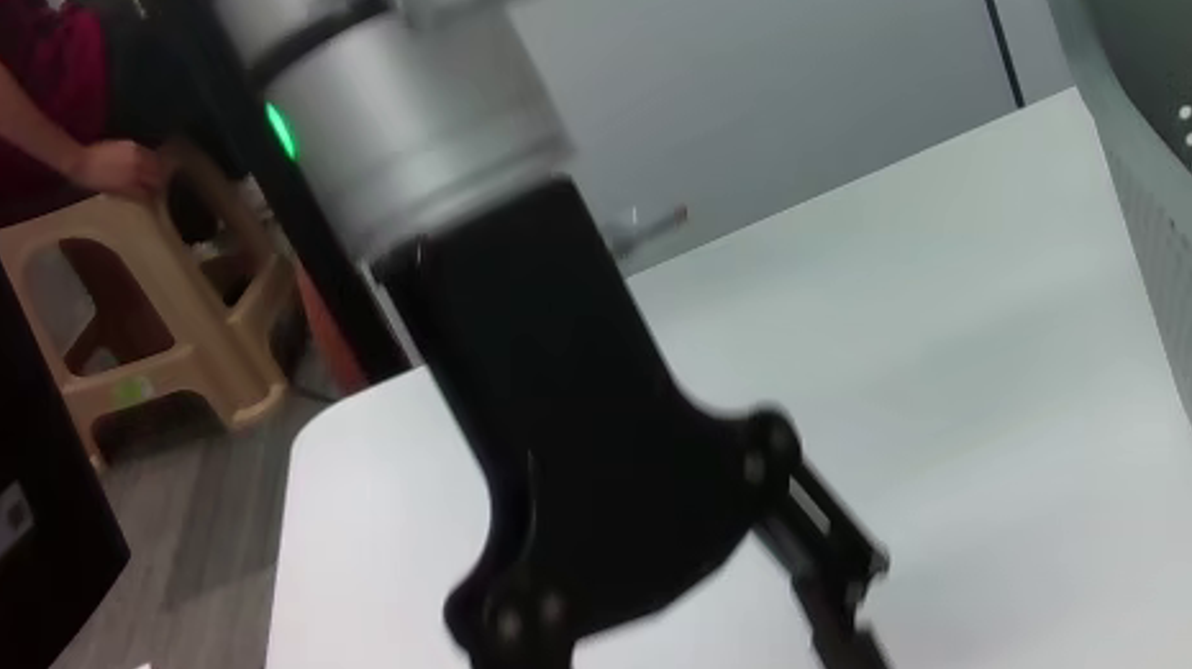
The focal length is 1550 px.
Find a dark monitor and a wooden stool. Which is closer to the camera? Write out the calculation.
Dark monitor: at (29, 544), depth ~ 88.8 cm
Wooden stool: at (160, 313), depth ~ 256.9 cm
Compare the depths: 88.8 < 256.9
Closer to the camera: dark monitor
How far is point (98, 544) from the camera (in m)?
0.946
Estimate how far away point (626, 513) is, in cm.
35.9
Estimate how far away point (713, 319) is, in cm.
72.4
